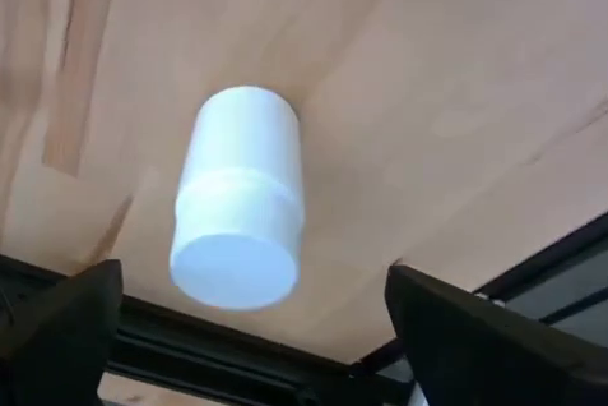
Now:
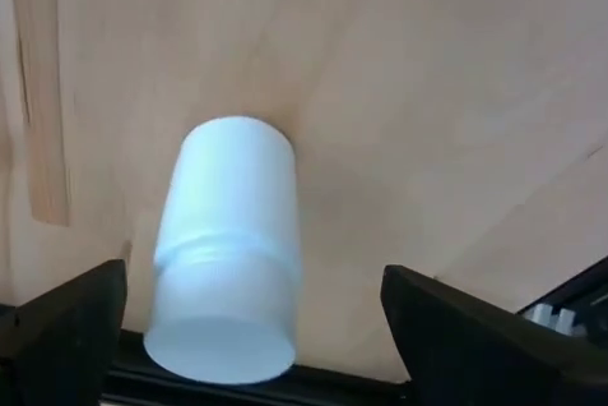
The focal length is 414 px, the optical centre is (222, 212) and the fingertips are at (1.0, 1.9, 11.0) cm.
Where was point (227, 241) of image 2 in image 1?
[248, 180]
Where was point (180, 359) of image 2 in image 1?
[197, 281]
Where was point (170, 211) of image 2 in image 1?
[192, 157]
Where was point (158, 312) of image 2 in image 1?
[180, 234]
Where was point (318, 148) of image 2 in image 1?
[323, 127]
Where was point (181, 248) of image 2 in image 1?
[205, 184]
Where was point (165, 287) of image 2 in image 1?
[188, 216]
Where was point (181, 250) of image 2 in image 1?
[205, 186]
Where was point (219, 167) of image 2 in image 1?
[241, 125]
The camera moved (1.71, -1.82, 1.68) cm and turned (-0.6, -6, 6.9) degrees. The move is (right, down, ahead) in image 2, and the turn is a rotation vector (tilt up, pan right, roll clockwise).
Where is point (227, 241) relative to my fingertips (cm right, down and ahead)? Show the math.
Same point in image 1: (248, 180)
Lens distortion: small
Corrected for the turn = (248, 180) rotated by (0.6, 6, -6.9) degrees = (288, 170)
Shift in y = 170 - 241 = -71 px
Pixels from centre = 170 - 212 = -42 px
Depth = (focal length * move down - pixels from centre * move ahead) / shift = (414 * (-1.82) - (-42) * 1.68) / (-71) = (-753.48 - (-70.56)) / (-71) = -682.92 / (-71) = 9.6 cm
Right of the camera = (x - centre x) * depth / focal length = (227 - 222) * 9.6 / 414 = 0.1 cm
Down from the camera = (y - centre y) * depth / focal length = (241 - 212) * 9.6 / 414 = 0.7 cm
From the fingertips = (right, down, depth) - fingertips = (0.1, 0.7, 9.6) - (1.0, 1.9, 11.0) = (-0.9, -1.2, -1.4) cm
Is that point where the fingertips would close? maybe
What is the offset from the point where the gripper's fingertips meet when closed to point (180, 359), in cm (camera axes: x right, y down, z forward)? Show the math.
Same point in image 1: (197, 281)
Lens distortion: small
Corrected for the turn = (197, 281) rotated by (0.6, 6, -6.9) degrees = (248, 276)
Shift in y = 276 - 359 = -83 px
Pixels from centre = 276 - 212 = 64 px
Depth = (focal length * move down - pixels from centre * move ahead) / shift = (414 * (-1.82) - 64 * 1.68) / (-83) = (-753.48 - 107.52) / (-83) = -861 / (-83) = 10.4 cm
Right of the camera = (x - centre x) * depth / focal length = (180 - 222) * 10.4 / 414 = -1.1 cm
Down from the camera = (y - centre y) * depth / focal length = (359 - 212) * 10.4 / 414 = 3.7 cm
From the fingertips = (right, down, depth) - fingertips = (-1.1, 3.7, 10.4) - (1.0, 1.9, 11.0) = (-2.1, 1.8, -0.6) cm
Is that point where the fingertips would close? maybe
